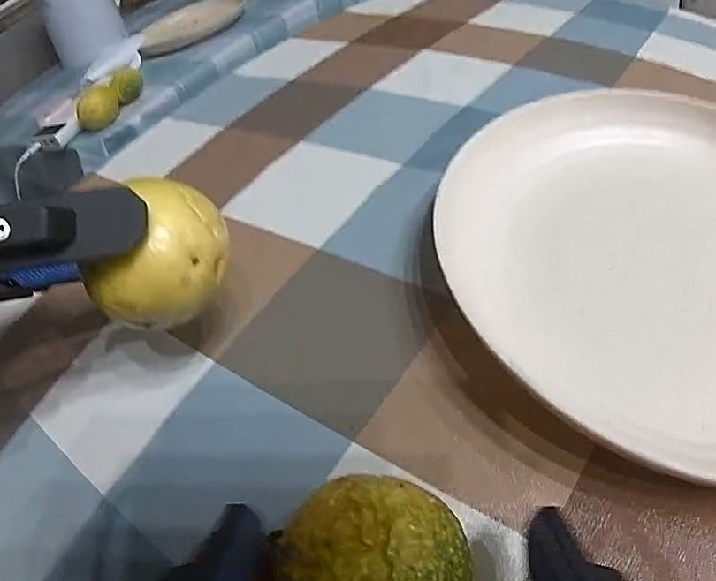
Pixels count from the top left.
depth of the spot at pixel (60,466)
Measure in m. 0.181 meters
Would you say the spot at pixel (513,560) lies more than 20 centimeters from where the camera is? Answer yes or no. no
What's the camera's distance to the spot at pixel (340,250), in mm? 225 millimeters
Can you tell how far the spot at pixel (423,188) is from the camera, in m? 0.244 meters
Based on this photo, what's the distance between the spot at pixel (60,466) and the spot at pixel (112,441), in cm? 2.7 centimeters
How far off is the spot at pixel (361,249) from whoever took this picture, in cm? 22.4 centimeters
